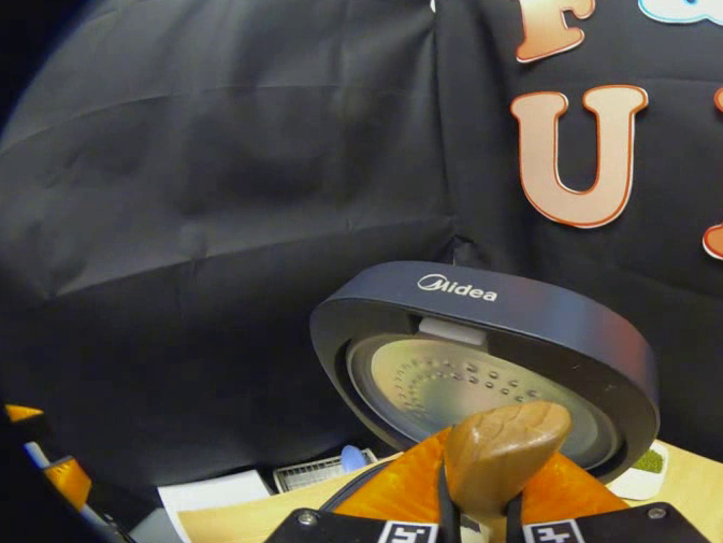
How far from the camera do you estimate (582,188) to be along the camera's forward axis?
0.468m

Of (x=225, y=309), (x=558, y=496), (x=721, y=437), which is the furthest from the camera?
(x=225, y=309)

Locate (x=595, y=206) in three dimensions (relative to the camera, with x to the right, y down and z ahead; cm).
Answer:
(37.1, -12.5, 45.2)

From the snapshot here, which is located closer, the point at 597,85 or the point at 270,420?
the point at 597,85

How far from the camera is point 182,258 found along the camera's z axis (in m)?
0.802

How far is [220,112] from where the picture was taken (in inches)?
28.60

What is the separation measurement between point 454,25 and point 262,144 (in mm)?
585

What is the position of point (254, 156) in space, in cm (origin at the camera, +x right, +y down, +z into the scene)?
(-28.9, -31.4, 79.4)

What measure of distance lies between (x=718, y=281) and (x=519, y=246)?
40.1 cm

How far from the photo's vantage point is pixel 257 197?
0.841 meters

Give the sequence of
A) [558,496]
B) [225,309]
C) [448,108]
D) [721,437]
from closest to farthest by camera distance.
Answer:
[558,496], [721,437], [448,108], [225,309]

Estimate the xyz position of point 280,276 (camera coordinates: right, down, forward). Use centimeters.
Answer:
(-21.6, 1.5, 89.3)

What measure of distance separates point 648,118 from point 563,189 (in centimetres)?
21.4

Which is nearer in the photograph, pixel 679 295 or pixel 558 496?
pixel 558 496

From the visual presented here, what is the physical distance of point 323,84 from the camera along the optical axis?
768mm

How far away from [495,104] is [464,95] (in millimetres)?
106

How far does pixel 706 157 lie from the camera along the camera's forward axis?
257 millimetres

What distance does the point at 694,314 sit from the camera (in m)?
0.320

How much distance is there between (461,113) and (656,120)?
0.457 meters

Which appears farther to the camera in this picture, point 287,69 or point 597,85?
point 287,69

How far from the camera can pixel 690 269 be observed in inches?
12.57

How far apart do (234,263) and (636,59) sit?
0.975 metres

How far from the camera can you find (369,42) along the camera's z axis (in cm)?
73.6
